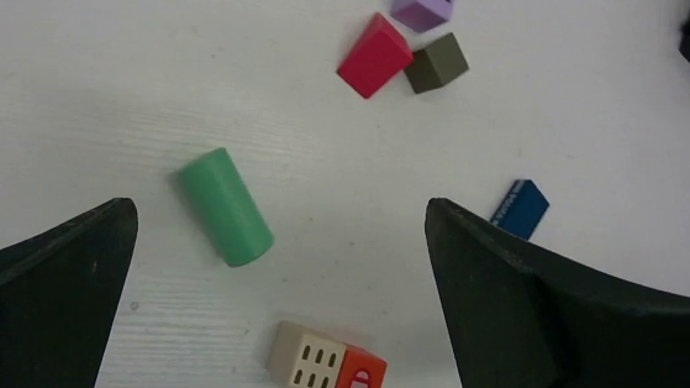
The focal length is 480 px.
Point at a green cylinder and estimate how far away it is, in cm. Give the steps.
Pixel: (211, 182)
Endpoints: (198, 158), (254, 258)
Size in the image = sqrt((254 - 198)^2 + (258 - 158)^2) = 115 px
Physical size: about 5.9 cm
Depth = focal length * physical size / size in the image = 480 * 5.9 / 115 = 24.6 cm
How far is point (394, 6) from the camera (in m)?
0.334
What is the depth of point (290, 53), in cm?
29.9
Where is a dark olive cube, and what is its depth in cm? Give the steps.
Pixel: (438, 62)
Endpoints: (408, 78), (461, 52)
Size in the image = sqrt((461 - 408)^2 + (78 - 52)^2) = 59 px
Physical size: about 3.9 cm
Depth = focal length * physical size / size in the image = 480 * 3.9 / 59 = 31.7 cm
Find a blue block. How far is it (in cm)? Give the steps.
Pixel: (523, 206)
Endpoints: (504, 198), (539, 219)
Size in the image = sqrt((539 - 504)^2 + (219 - 198)^2) = 41 px
Physical size: about 3.2 cm
Depth = focal length * physical size / size in the image = 480 * 3.2 / 41 = 37.5 cm
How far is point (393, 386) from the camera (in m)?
0.312
